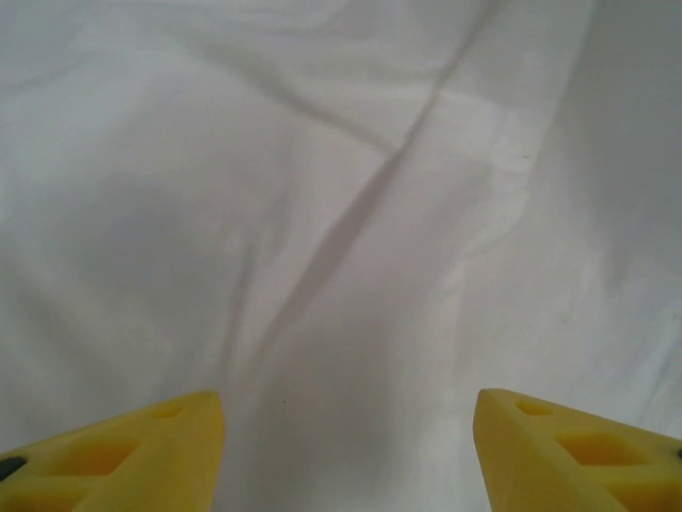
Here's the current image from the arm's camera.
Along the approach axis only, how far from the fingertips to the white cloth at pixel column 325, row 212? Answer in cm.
12.8
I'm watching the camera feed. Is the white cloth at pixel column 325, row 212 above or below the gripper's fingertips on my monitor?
Above
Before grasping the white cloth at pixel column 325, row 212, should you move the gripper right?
No
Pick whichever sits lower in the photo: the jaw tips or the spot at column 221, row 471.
The spot at column 221, row 471
